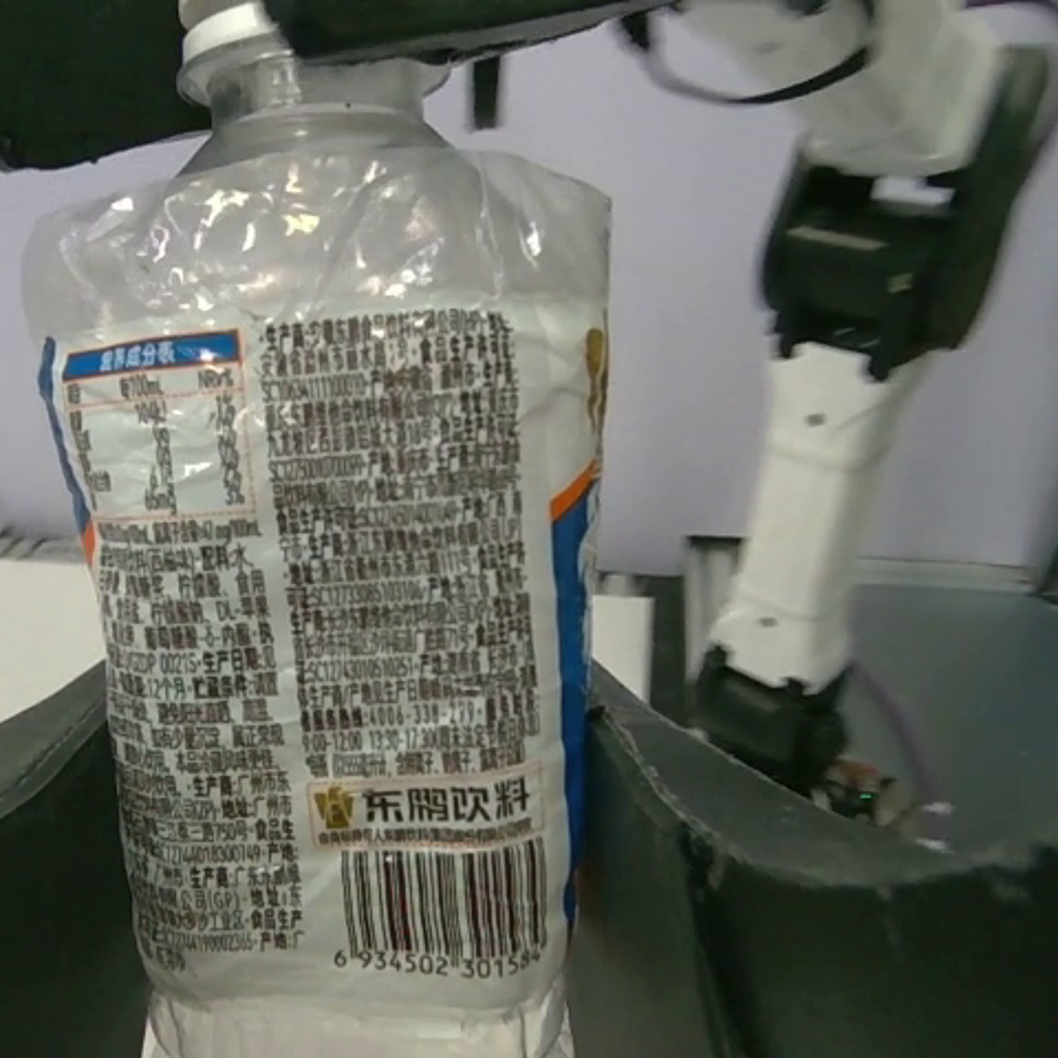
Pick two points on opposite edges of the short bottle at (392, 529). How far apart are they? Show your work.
Real size ~ 4.8 cm
Edges: (87, 529), (591, 529)
Size in the image = 591 - 87 = 504 px
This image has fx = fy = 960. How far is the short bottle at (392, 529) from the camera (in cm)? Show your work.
Depth = focal length * real size / size in the image = 960 * 4.8 / 504 = 9.1 cm
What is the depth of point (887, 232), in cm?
42.0
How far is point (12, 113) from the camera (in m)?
0.088
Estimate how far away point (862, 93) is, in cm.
34.3
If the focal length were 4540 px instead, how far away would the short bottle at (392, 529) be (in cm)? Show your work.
Depth = focal length * real size / size in the image = 4540 * 4.8 / 504 = 43.2 cm
